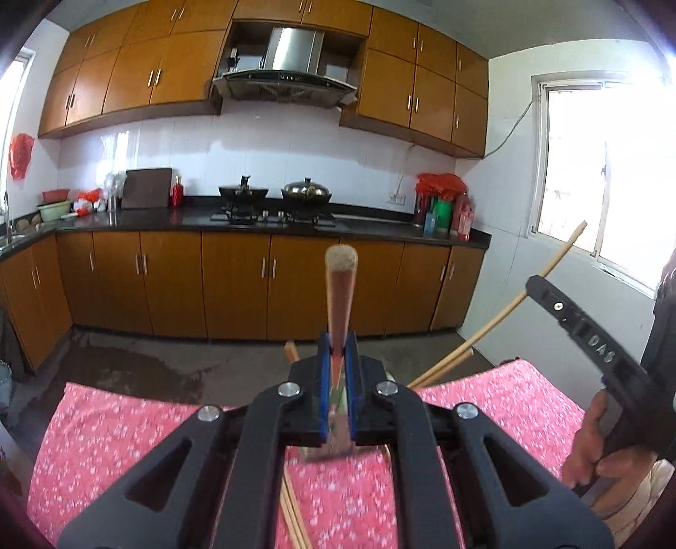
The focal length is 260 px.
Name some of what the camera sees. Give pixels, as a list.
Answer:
- red floral tablecloth (127, 427)

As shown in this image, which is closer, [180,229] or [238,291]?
[180,229]

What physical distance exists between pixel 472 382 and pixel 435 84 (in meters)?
1.886

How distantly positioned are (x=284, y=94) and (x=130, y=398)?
174.3 cm

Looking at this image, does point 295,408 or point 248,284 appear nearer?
point 295,408

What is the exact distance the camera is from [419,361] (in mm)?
1620

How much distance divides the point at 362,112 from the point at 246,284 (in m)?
1.246

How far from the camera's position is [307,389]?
0.078 meters

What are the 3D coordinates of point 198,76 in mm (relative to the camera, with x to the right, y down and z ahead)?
(-814, -1175, 1023)

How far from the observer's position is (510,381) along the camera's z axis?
1.821ft

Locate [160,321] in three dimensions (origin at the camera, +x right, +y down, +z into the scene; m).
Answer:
(-1.071, 0.280, 1.303)

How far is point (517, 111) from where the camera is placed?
1.277 meters

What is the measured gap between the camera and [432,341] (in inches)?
73.87

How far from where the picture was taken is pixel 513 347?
145.7 cm

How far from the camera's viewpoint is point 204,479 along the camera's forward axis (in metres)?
0.041

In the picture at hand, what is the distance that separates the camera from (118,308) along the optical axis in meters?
1.186

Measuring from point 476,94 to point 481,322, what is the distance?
184.6cm

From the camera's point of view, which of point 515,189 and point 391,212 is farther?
point 391,212
